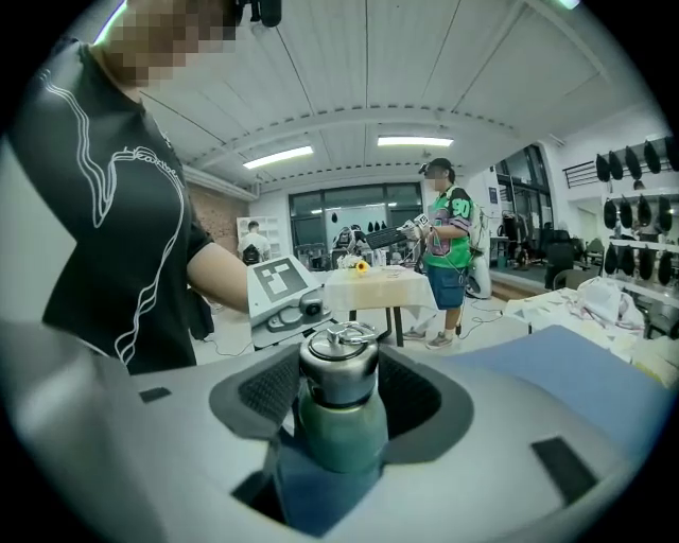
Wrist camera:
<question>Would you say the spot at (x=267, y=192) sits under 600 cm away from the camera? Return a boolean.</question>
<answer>True</answer>
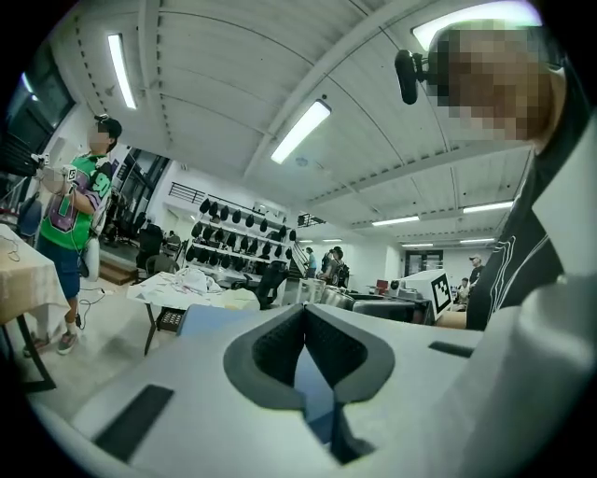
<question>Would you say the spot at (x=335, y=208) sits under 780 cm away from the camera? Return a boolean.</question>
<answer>True</answer>
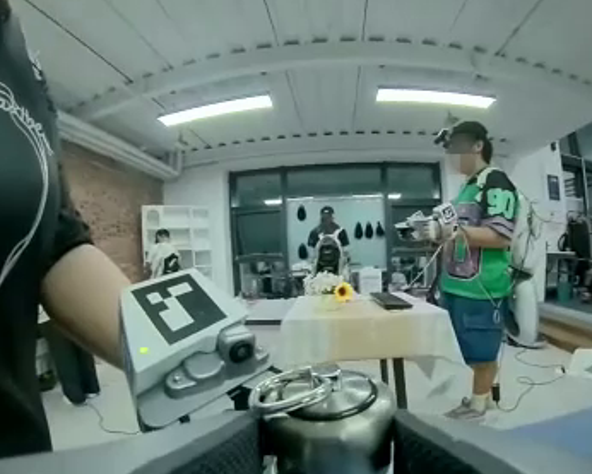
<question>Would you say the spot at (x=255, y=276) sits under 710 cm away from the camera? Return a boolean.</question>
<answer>True</answer>
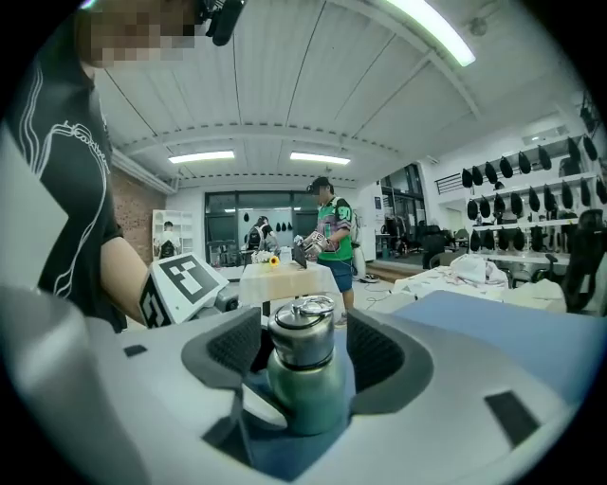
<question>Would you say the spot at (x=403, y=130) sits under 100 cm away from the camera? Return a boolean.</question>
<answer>False</answer>
